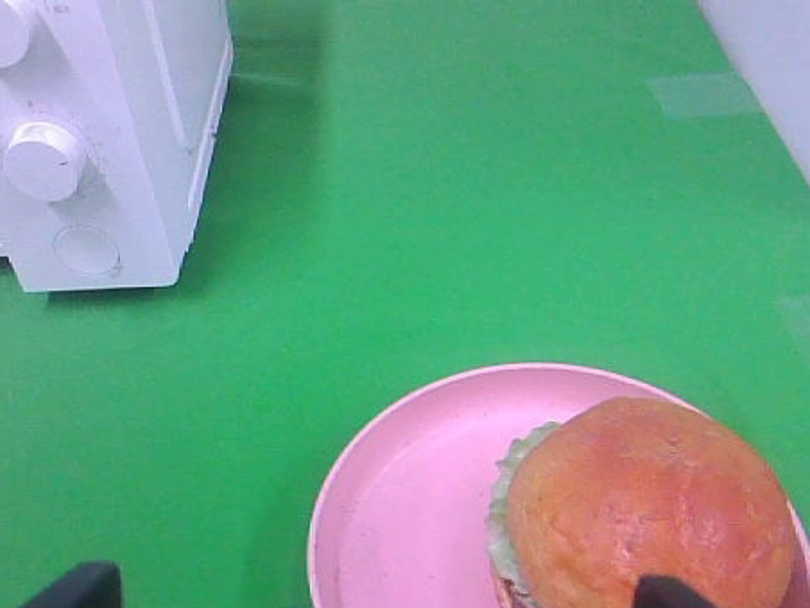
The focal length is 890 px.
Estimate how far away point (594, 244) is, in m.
0.55
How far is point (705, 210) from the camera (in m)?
0.56
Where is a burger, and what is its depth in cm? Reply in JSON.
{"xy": [637, 488], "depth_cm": 31.4}
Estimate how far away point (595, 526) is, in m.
0.31
